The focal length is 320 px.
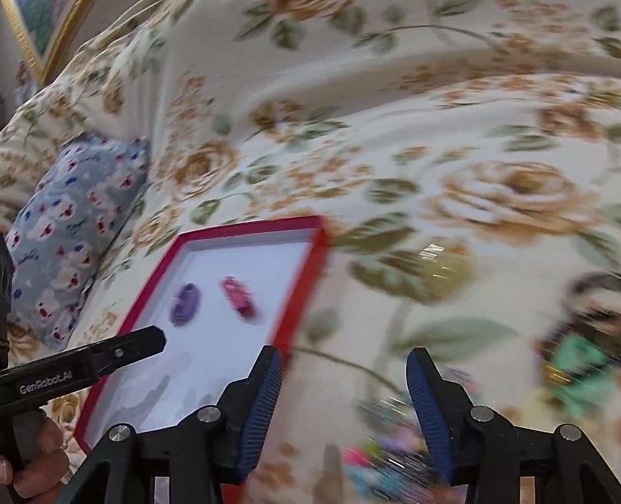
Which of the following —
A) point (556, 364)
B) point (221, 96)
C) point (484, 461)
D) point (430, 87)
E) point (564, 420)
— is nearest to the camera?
point (484, 461)

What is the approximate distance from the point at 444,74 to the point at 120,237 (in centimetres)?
75.6

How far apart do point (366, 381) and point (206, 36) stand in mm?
619

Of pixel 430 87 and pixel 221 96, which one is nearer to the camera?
pixel 430 87

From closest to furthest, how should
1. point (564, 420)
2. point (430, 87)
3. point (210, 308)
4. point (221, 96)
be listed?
point (564, 420) → point (210, 308) → point (430, 87) → point (221, 96)

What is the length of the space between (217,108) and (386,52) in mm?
325

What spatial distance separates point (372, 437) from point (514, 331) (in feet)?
0.355

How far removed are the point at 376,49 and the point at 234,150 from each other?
310 millimetres

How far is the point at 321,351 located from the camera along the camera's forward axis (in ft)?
0.732

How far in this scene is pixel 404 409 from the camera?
0.536 ft

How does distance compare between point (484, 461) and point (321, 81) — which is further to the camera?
point (321, 81)

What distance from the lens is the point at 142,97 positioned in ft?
2.069

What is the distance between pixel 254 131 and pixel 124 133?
46.8 centimetres

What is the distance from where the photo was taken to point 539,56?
0.955 feet

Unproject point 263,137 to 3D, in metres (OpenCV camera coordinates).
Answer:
(-0.085, -0.203, 0.535)

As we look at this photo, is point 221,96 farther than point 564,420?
Yes

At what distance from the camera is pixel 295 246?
31.8 cm

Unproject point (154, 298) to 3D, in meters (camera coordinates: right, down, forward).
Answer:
(-0.191, 0.054, 0.350)

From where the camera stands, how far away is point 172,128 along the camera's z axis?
61.2 centimetres

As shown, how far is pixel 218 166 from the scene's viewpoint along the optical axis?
58.0cm

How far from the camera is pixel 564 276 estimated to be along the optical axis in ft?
0.531

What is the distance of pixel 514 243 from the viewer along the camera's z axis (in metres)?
0.200

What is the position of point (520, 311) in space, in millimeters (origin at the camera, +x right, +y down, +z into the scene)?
(132, 36, 166)
